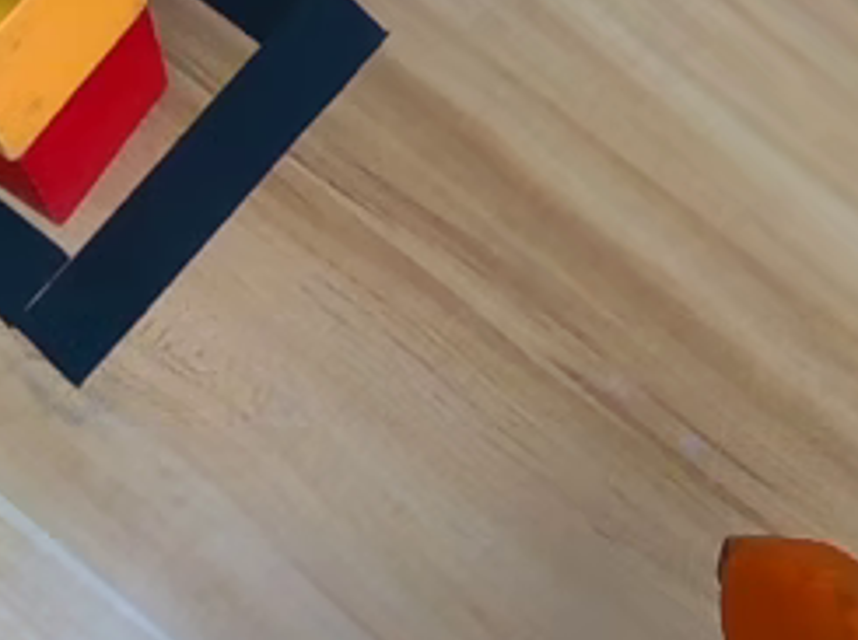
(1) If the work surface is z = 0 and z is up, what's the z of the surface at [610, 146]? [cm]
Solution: It's 0.0 cm up.
